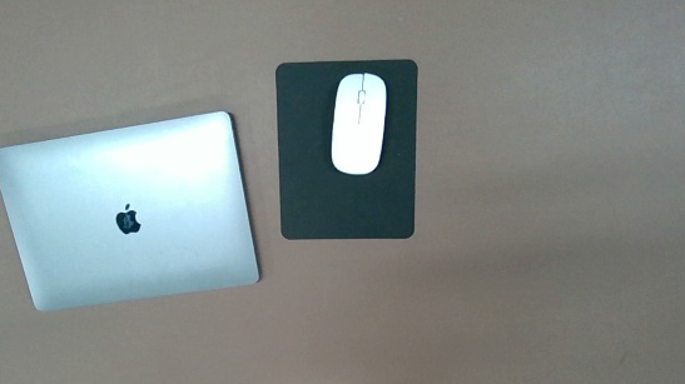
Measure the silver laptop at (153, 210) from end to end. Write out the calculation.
True size ≈ 30.4 cm
Edge pixels: (14, 234), (245, 196)
Apparent size = sqrt((245 - 14)^2 + (234 - 196)^2) = 234 px
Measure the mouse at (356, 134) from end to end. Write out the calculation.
True size ≈ 11.5 cm
Edge pixels: (353, 174), (363, 72)
Apparent size = sqrt((363 - 353)^2 + (174 - 72)^2) = 102 px
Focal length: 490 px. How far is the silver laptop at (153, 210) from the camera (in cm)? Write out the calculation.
Depth = focal length * true size / apparent size = 490 * 30.4 / 234 = 63.7 cm
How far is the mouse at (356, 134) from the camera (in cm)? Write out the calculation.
Depth = focal length * true size / apparent size = 490 * 11.5 / 102 = 55.2 cm
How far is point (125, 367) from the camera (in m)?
0.65
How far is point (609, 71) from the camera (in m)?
0.55
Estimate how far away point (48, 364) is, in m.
0.66
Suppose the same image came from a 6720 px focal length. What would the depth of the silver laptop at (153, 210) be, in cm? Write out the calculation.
Depth = focal length * true size / apparent size = 6720 * 30.4 / 234 = 873.0 cm
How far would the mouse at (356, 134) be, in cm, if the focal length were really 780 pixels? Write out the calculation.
Depth = focal length * true size / apparent size = 780 * 11.5 / 102 = 87.9 cm
